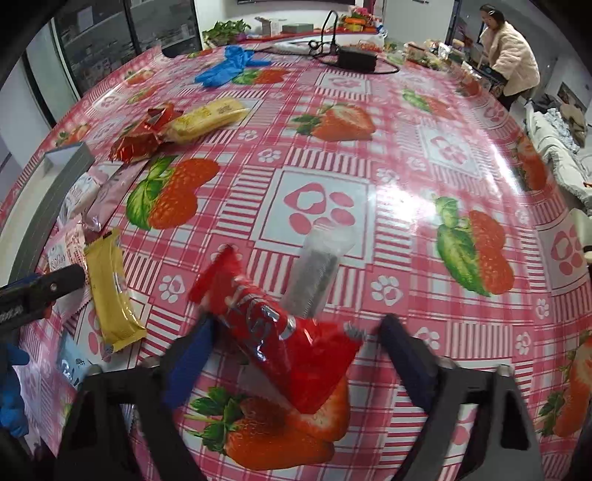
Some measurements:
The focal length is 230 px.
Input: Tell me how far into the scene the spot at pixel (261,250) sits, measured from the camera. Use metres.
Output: 0.136 metres.
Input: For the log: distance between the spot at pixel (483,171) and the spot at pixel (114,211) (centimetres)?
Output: 36.8 centimetres.
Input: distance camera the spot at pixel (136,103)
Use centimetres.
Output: 27.1 centimetres.
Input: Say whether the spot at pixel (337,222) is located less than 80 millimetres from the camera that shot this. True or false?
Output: False.
